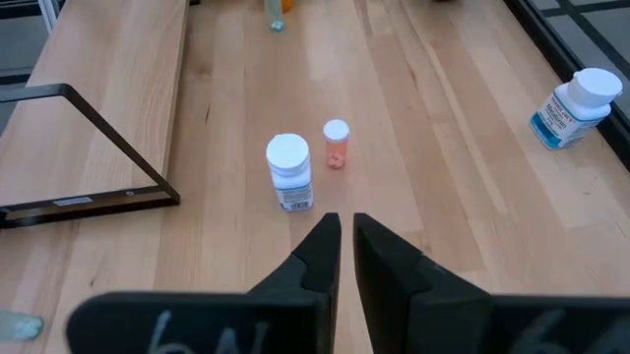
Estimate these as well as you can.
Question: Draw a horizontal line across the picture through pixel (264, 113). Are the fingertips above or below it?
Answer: Below.

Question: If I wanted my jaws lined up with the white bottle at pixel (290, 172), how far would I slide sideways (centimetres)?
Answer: Left 3.3 cm.

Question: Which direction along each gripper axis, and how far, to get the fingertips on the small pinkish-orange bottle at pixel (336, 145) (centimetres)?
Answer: Right 1.1 cm, down 3.2 cm, forward 22.6 cm.

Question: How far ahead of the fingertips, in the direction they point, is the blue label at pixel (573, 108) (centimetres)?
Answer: 23.9 cm.

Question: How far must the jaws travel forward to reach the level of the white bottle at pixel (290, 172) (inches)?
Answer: 6.8 in.

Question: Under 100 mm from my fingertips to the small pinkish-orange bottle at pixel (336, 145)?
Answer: No.

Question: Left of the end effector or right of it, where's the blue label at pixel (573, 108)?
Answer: Right.

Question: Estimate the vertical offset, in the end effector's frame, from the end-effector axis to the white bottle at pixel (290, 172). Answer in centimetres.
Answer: Down 4.3 cm.

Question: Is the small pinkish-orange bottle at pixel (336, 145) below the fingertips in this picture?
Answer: No.

